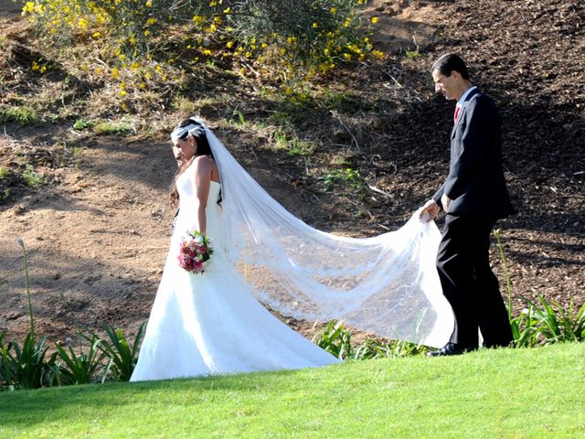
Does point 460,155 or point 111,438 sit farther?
point 460,155

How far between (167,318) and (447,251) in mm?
2128

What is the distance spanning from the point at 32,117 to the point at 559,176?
710 centimetres

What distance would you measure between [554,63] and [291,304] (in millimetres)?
9852

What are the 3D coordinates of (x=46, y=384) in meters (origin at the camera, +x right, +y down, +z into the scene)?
(-1.84, 1.23, 14.30)

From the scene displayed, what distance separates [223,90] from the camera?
81.4 ft

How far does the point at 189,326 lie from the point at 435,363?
7.82ft

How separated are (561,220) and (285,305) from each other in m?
5.29

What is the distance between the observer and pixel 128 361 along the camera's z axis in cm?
1418

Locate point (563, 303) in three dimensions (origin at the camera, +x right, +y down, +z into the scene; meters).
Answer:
(2.34, 0.72, 16.56)

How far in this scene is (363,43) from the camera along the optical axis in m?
24.8

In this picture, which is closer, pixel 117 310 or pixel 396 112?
pixel 117 310

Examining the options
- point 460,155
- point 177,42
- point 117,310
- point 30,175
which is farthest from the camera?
point 177,42

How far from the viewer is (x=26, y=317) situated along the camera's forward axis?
56.7 ft

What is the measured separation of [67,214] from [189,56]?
19.2 feet

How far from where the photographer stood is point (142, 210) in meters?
20.7

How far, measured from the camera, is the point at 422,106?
23250 mm

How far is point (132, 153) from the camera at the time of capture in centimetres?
2264

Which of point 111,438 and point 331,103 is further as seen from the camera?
point 331,103

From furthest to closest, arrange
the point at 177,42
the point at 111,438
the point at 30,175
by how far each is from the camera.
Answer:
1. the point at 177,42
2. the point at 30,175
3. the point at 111,438

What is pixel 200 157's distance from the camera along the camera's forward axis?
13.9m

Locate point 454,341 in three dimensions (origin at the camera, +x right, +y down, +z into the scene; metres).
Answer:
(1.14, 0.86, 13.49)

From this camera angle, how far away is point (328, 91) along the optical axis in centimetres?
2430
